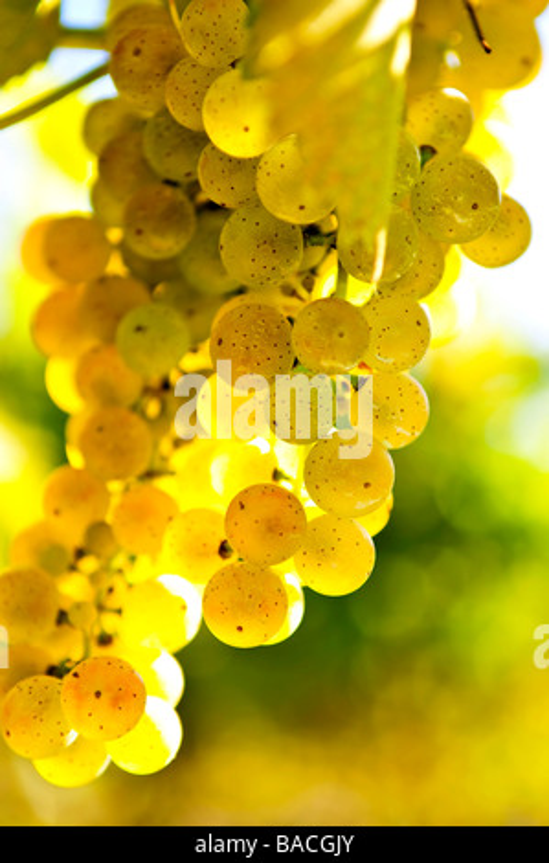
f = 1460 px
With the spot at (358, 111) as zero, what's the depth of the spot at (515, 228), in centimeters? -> approximately 9 cm
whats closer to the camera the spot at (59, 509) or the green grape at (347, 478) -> the green grape at (347, 478)
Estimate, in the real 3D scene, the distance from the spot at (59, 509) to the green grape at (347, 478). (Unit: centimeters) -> approximately 7 cm
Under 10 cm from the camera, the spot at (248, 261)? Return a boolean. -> false
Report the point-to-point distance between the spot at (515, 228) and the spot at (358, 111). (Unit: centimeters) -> approximately 9 cm
